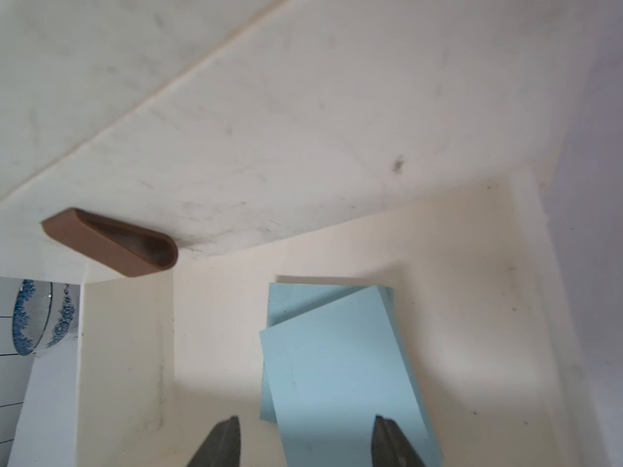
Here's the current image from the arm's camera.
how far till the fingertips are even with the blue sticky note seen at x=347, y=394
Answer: Approximately 5 centimeters.
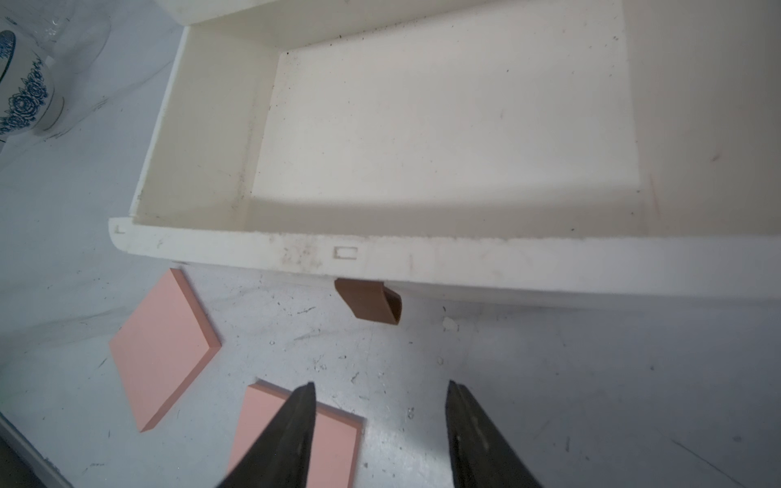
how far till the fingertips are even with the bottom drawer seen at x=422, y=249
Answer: Approximately 2 centimeters.
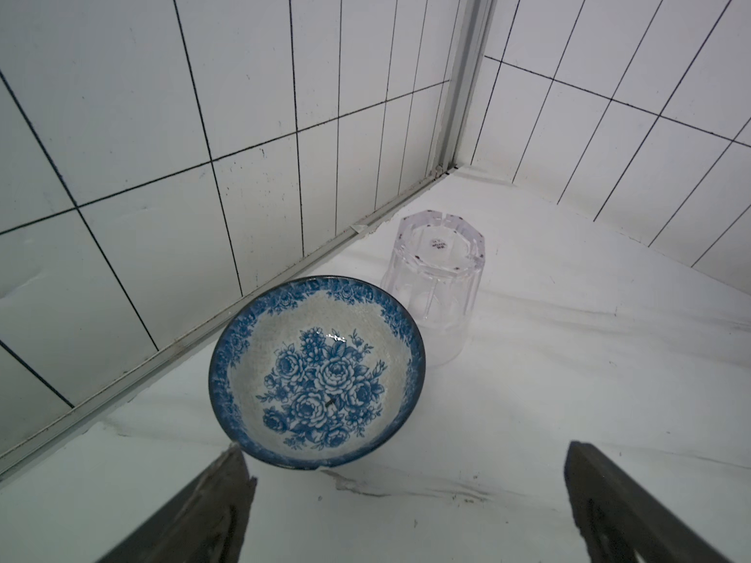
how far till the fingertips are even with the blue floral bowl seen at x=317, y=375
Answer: Approximately 11 centimeters.
